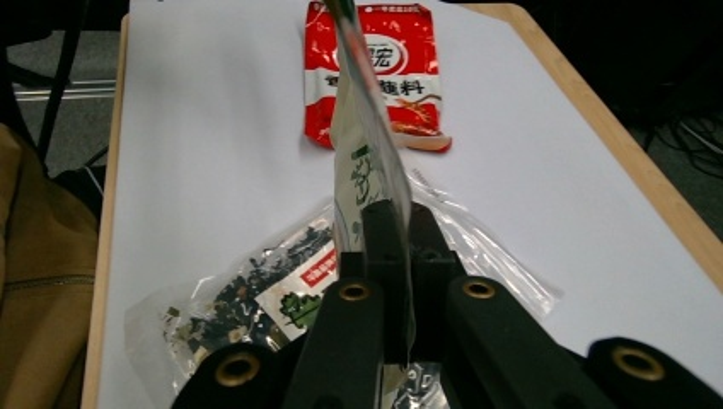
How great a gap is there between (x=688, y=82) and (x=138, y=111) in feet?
5.564

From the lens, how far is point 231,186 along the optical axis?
326 millimetres

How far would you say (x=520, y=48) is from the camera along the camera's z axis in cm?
50.9

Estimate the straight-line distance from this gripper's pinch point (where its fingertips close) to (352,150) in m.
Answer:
0.036

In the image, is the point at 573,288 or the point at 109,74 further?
the point at 109,74

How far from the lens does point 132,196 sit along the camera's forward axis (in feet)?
1.016

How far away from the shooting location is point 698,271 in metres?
0.346

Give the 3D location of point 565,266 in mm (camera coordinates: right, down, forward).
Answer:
(182, 56, 329)

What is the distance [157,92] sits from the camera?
14.81 inches

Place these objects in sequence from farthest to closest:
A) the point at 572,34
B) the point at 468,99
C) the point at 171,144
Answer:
the point at 572,34
the point at 468,99
the point at 171,144

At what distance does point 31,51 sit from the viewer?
4.147ft

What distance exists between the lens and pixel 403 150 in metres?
0.378

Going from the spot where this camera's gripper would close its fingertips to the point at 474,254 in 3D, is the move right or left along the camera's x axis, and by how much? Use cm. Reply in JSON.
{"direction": "right", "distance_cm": 8.7}

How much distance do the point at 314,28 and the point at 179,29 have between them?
0.158m

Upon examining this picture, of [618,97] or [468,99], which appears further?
[618,97]

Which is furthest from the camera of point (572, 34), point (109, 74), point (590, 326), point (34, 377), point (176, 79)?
point (572, 34)

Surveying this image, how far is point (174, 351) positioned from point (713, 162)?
6.580ft

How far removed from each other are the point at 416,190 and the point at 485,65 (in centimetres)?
23.7

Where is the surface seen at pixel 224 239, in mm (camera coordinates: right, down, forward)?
(-110, 28, 299)

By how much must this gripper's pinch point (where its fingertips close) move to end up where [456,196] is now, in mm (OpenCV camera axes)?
(82, -14, 242)

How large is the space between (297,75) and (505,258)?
0.954 feet

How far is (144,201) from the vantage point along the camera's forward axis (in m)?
0.308

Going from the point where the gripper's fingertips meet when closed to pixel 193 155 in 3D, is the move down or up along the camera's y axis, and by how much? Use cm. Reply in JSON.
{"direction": "up", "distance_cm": 5.1}

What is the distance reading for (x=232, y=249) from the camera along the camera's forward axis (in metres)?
0.295

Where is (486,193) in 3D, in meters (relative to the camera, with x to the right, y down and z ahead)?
(0.123, -0.011, 0.362)

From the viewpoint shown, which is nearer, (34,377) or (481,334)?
(481,334)

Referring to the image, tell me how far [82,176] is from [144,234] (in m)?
0.197
